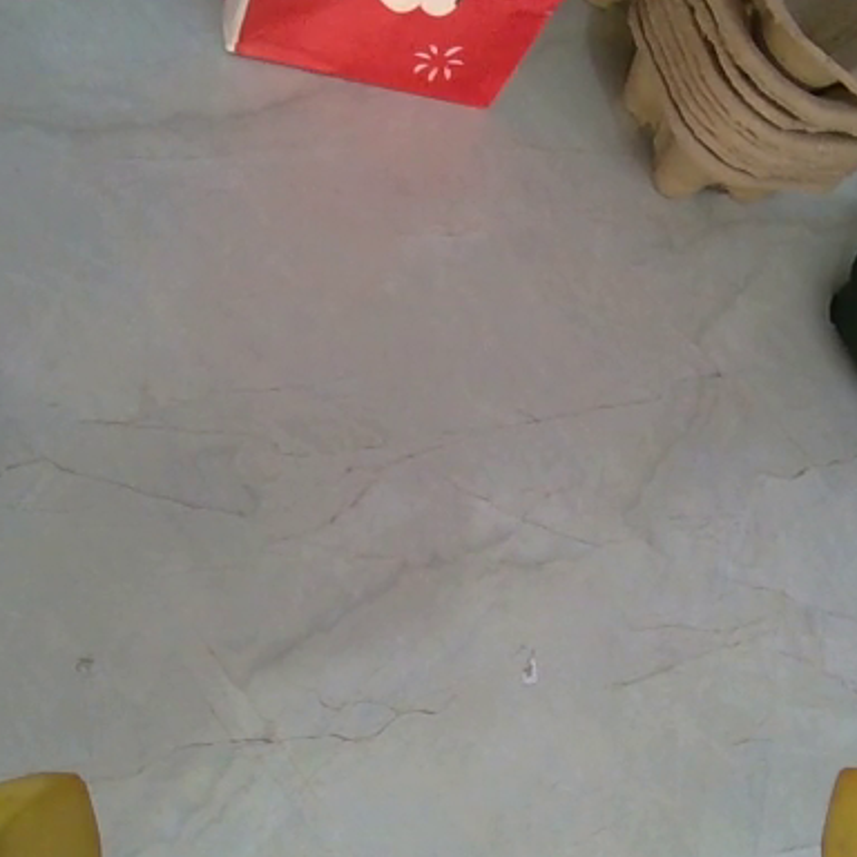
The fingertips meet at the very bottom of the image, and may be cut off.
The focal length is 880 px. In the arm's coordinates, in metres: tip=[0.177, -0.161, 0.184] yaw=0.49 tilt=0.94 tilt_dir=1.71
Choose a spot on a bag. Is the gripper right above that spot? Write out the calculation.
Bag: pixel (422, 21)
Where the gripper would land: (189, 848)
Gap right in the image ~ 0.046 m
Gap up in the image ~ 0.280 m
Image right, in the arm's axes = (cos(yaw), sin(yaw)) = (cos(0.49), sin(0.49)) = (0.882, 0.471)
Image up, in the arm's axes = (-sin(yaw), cos(yaw)) = (-0.471, 0.882)
Move = gap right * image right + gap up * image up = 0.046 * (0.882, 0.471) + 0.280 * (-0.471, 0.882) = (-0.091, 0.269) m
Goal = tip + move = (0.177, -0.161) + (-0.091, 0.269) = (0.086, 0.108) m
Distance to move = sqrt((-0.091)**2 + 0.269**2) = 0.284 m
Lined up (within 0.02 m)? 0.284 >= 0.02, so no
